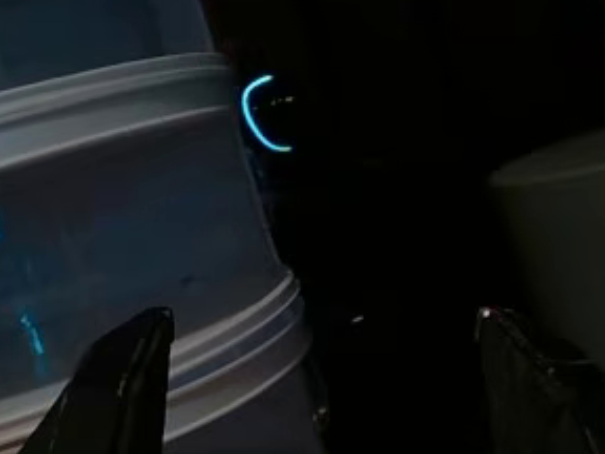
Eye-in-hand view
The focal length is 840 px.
Q1. depth from camera for the surface at [259, 391]
(A) 20 centimeters
(B) 32 centimeters
A1. B

Q2. How far does the camera sit from the surface at [116, 93]?
(A) 29 centimeters
(B) 14 centimeters
A2. A

Q3. Guess how far the surface at [74, 148] is from the lens.
(A) 47 centimeters
(B) 28 centimeters
A3. B

